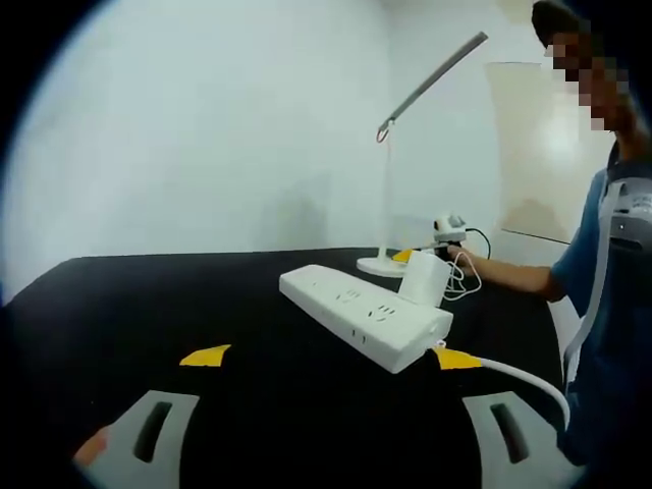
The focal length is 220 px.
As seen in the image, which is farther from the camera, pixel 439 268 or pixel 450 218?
pixel 450 218

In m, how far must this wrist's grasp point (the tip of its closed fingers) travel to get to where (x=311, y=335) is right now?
0.09

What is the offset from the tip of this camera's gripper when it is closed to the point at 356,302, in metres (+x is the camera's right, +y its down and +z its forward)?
(0.027, 0.002, 0.094)

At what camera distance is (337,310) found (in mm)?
205

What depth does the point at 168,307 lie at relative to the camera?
20.1 cm

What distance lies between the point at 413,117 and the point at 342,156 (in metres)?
0.49

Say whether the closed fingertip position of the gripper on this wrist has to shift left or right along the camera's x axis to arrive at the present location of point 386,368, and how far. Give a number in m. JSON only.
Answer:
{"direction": "right", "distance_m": 0.044}

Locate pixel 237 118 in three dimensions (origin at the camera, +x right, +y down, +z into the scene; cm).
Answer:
(-26.9, -37.7, 48.9)

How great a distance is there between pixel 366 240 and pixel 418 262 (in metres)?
0.70

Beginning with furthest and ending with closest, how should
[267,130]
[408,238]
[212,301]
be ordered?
[408,238] > [267,130] > [212,301]

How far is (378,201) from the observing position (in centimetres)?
91.7

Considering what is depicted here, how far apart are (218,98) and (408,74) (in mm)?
954

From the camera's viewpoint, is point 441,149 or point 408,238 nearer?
point 441,149

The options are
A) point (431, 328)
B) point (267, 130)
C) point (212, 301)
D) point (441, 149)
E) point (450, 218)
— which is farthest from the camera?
point (441, 149)

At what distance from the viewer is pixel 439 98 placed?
0.72 meters

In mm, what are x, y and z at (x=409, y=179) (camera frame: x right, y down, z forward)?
(366, -337, 940)

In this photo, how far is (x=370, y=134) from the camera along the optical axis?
820mm

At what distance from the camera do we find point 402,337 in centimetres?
15.0

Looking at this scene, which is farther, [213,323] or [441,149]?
[441,149]

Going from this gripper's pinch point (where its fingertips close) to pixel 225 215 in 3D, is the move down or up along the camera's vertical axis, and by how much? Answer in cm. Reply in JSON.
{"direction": "up", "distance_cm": 14.8}

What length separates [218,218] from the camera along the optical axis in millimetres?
527

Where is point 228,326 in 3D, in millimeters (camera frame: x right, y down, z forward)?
(-107, 78, 196)

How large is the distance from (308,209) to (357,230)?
247 millimetres

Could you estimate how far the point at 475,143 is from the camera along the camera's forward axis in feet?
2.11

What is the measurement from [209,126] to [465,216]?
0.93 m

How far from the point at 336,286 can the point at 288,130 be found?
0.56m

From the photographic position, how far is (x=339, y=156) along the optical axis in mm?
743
